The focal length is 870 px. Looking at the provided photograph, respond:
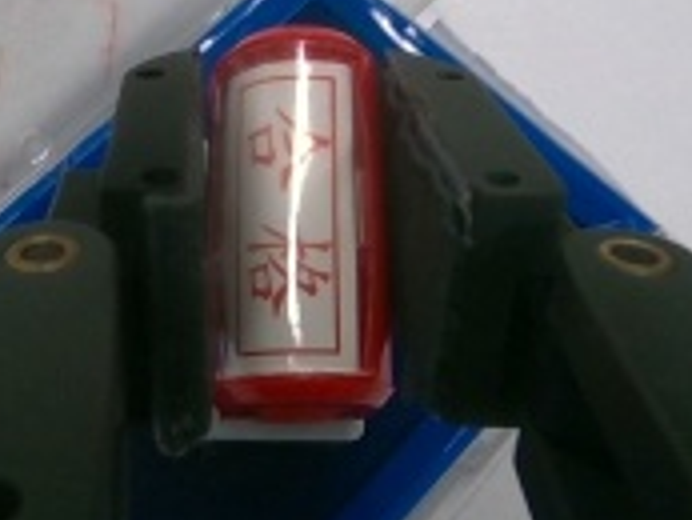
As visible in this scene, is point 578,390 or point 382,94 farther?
point 382,94

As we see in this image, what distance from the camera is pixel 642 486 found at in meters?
0.066

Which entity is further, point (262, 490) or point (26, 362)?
point (262, 490)

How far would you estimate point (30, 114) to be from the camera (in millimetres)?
165

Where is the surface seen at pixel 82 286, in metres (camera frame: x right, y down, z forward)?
(-0.023, 0.002, 0.073)

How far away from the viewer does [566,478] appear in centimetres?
8.3

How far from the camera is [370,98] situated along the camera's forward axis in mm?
112

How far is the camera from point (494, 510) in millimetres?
157

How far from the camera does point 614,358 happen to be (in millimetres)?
71

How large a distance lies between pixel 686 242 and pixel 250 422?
0.346ft

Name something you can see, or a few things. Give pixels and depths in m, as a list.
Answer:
- red cylindrical stamp (298, 218): 0.103 m

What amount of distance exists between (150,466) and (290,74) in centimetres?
6.7

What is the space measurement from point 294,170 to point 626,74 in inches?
4.10

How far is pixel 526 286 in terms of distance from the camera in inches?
3.47

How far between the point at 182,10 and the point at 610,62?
0.290ft

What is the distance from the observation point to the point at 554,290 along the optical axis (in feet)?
0.276

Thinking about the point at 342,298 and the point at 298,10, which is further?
the point at 298,10

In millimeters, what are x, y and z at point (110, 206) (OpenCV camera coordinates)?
(-24, -5, 84)
